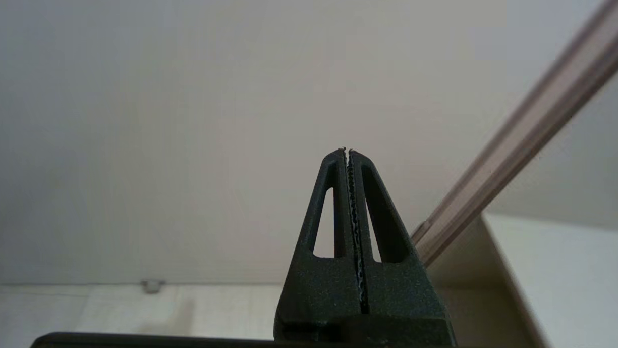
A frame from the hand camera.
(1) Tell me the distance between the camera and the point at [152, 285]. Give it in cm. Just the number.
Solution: 78.1
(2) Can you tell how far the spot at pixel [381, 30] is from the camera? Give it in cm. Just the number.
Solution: 39.0
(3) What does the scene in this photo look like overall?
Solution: A black gripper with its fingers closed together points into a dim, plain space. Behind it is a large, blurry pale grey surface, with a lighter strip along the bottom. A pinkish-brown bar runs diagonally on the right, next to a whitish surface.
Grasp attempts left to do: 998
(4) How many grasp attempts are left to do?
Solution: 998 grasp attempts
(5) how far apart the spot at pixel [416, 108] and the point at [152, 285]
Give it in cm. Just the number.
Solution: 71.8
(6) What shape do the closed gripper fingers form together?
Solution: Together they form a tall, tapered shape like a narrow triangle with its tip cut off.
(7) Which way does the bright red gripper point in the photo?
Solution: The gripper is black, not bright red, and it points upward in the photo.
